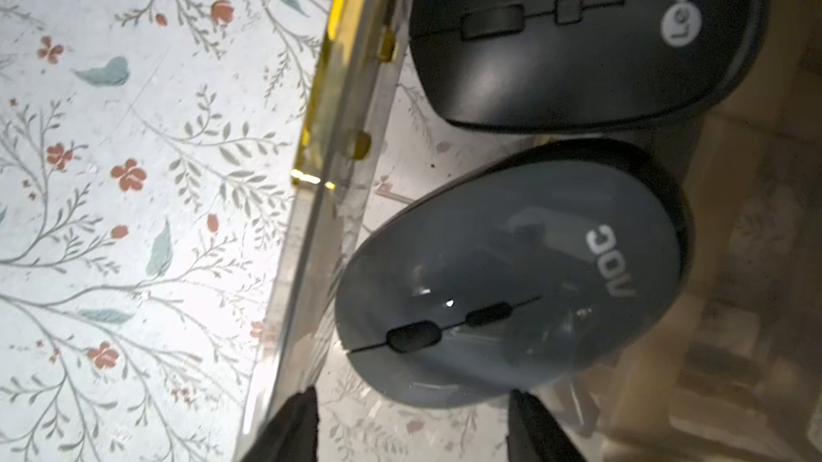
The axial distance from the jaws to the black mouse seen at column 587, row 13 is 53 mm.
The gap from the gripper tips to the white logo seen at column 681, row 23 is around 109 mm.
The off-center distance of the black mouse seen at column 587, row 13 from the gripper centerline is 44 mm to the right.
